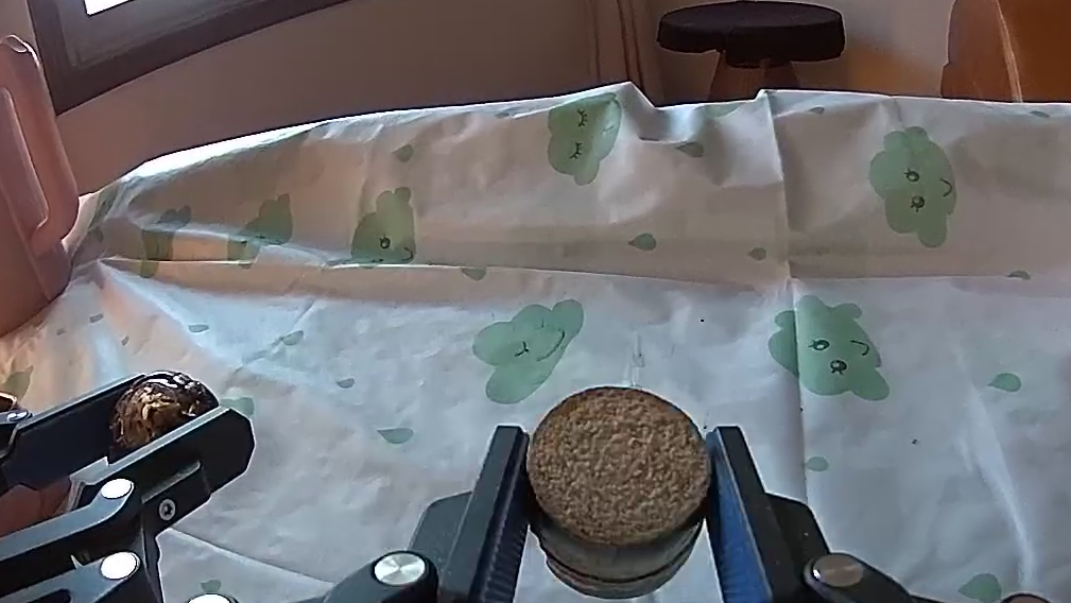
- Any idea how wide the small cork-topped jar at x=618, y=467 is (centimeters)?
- 2.9 centimeters
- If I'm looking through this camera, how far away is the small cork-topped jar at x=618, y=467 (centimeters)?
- 10.5 centimeters
